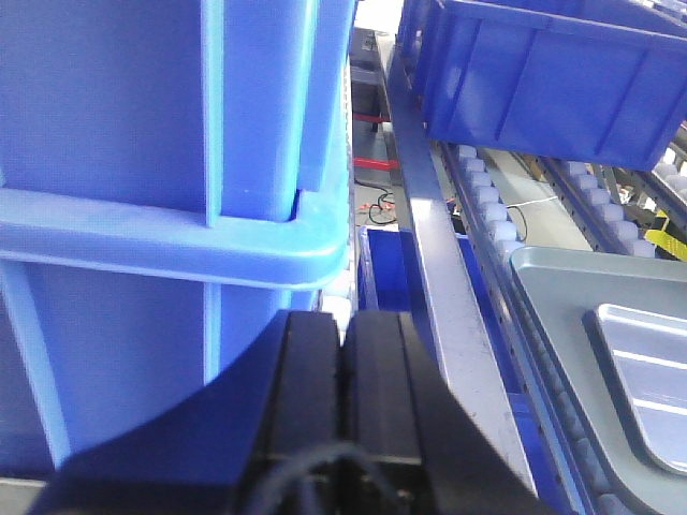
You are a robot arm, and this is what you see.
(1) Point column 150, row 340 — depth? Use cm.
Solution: Roughly 22.0 centimetres.
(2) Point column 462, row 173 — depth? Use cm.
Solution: Roughly 65.8 centimetres.
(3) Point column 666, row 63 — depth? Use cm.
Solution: Roughly 61.7 centimetres.
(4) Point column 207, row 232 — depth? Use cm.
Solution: Roughly 18.0 centimetres.
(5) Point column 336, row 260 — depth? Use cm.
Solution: Roughly 18.5 centimetres.
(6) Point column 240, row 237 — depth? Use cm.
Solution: Roughly 18.0 centimetres.
